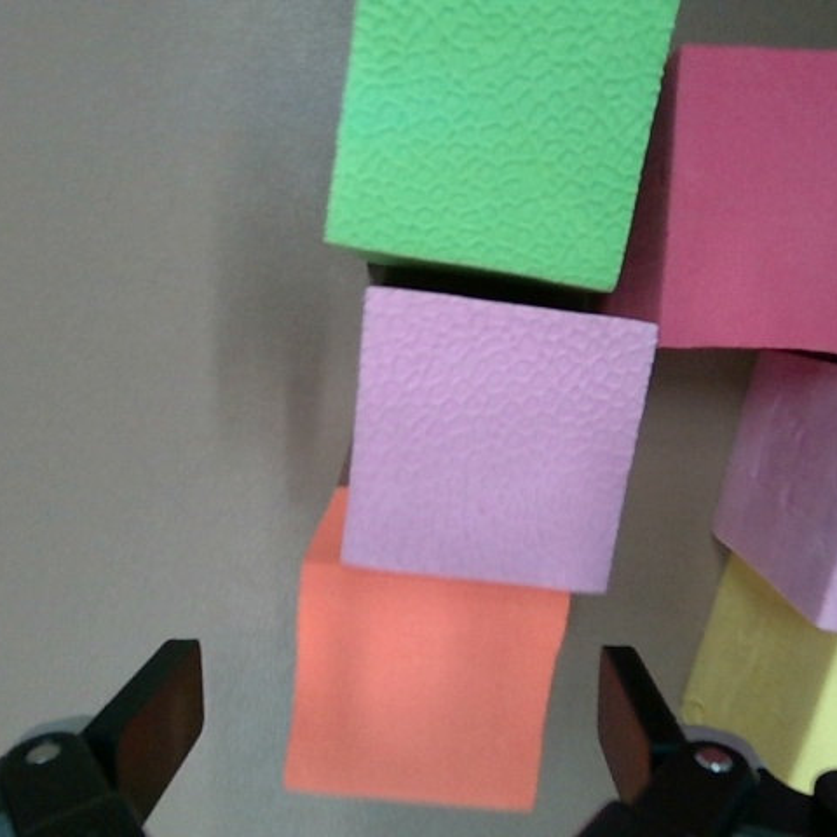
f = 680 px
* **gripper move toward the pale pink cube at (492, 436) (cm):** 2 to the right, 6 up, 2 back
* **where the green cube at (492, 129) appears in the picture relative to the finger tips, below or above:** above
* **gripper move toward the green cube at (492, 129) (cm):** 2 to the right, 12 up, 2 back
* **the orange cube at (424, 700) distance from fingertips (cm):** 1
